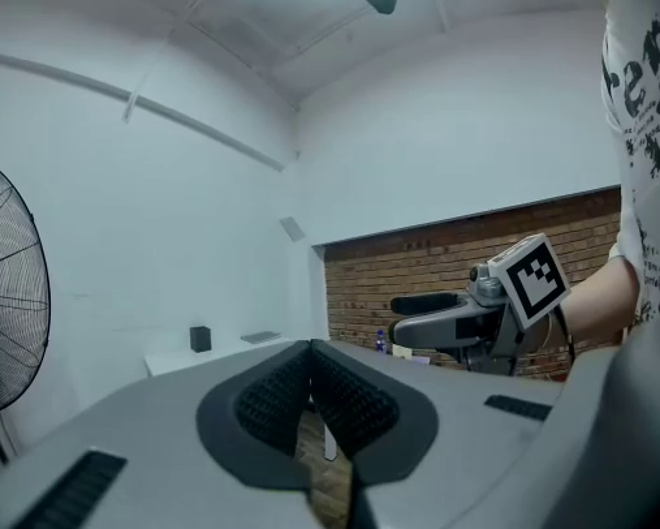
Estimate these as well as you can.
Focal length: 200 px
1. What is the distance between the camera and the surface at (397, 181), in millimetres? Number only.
1432
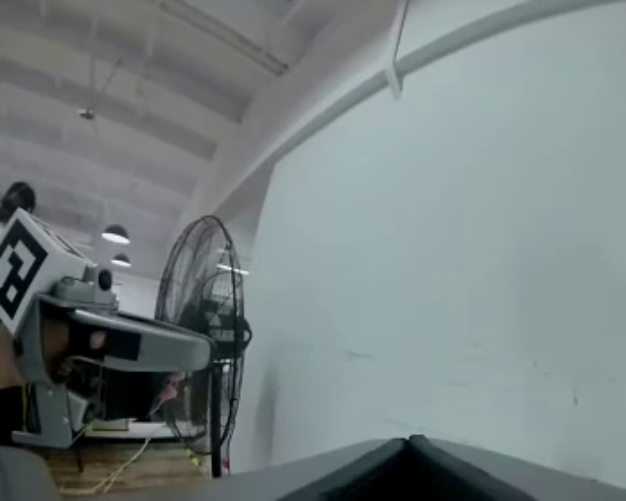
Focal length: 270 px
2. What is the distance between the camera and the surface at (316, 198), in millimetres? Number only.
1313
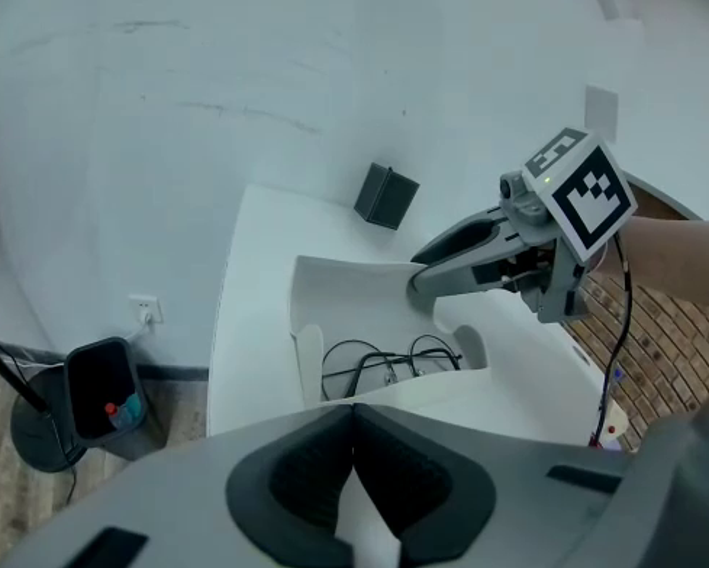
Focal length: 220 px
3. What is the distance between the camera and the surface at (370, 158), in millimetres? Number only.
490
